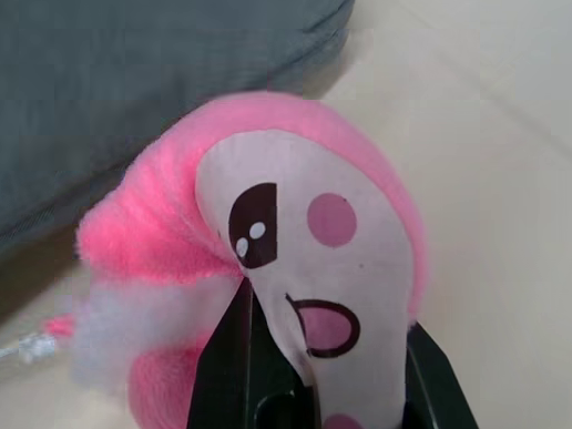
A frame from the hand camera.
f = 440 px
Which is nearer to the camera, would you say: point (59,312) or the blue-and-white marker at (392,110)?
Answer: This image doesn't seem to have a blue-and-white marker in it.
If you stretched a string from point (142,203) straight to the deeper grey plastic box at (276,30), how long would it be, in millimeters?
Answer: I don't see the deeper grey plastic box anywhere in the frame.
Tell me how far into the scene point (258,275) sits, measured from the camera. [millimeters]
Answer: 64 millimetres
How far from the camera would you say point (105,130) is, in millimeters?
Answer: 108 millimetres
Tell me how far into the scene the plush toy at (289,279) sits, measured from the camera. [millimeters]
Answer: 61 millimetres
